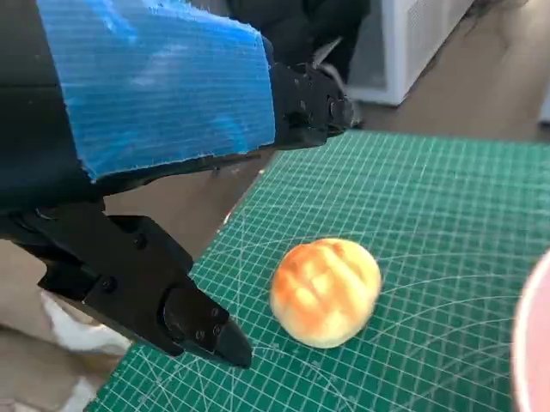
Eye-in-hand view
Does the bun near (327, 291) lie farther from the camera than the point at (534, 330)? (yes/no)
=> yes
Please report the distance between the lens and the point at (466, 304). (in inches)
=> 9.1 in
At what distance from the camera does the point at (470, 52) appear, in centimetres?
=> 153.7 cm
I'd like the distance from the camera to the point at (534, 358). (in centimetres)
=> 11.8 cm
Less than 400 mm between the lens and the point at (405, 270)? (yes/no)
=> yes
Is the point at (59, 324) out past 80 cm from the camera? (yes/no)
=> no
